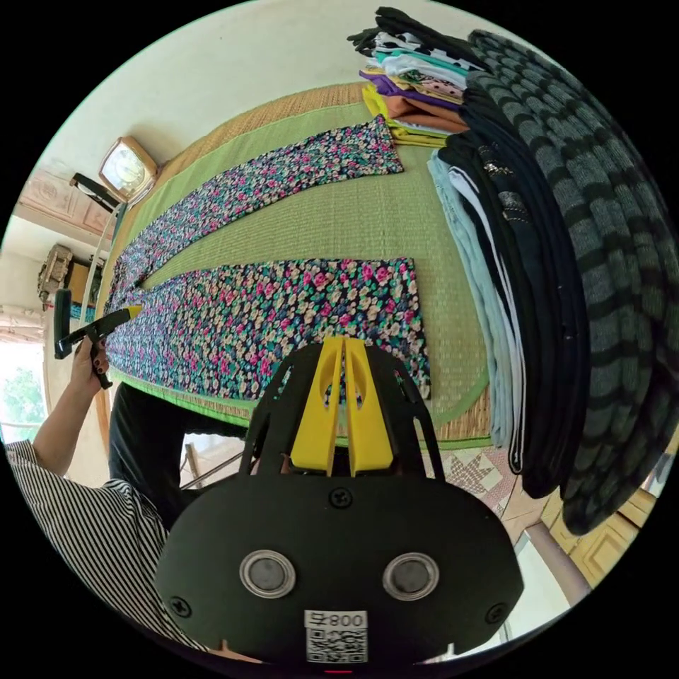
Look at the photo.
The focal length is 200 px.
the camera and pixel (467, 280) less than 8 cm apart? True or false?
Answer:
False
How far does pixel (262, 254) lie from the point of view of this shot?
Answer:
Estimated at 21.8 cm.
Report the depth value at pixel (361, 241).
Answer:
It's about 18.9 cm away.
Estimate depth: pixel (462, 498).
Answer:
Close to 4.2 cm.
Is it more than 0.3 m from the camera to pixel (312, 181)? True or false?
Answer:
False
